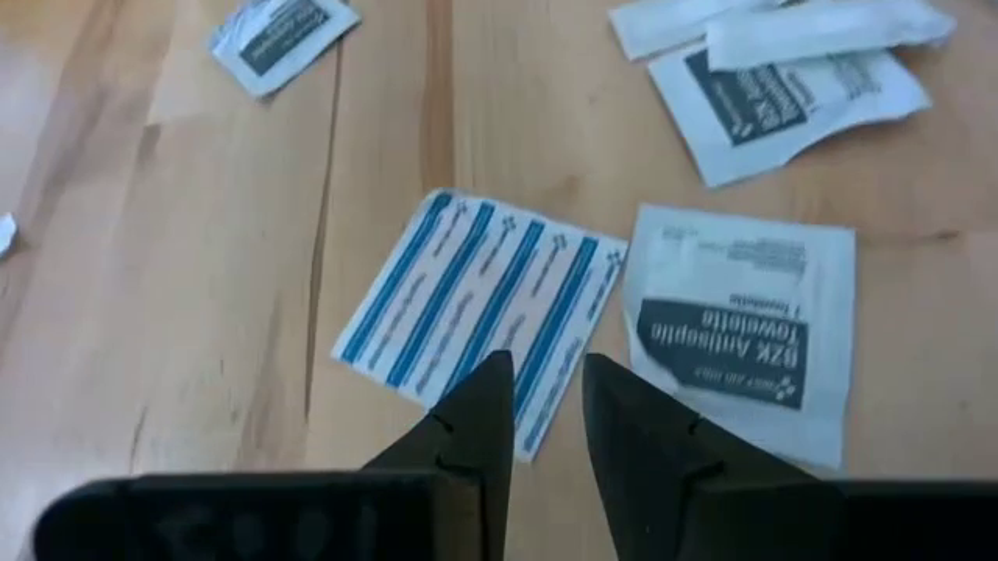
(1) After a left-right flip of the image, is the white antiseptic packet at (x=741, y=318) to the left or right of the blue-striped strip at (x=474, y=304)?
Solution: Left
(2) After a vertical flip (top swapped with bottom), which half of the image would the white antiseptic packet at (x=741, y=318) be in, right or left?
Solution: Right
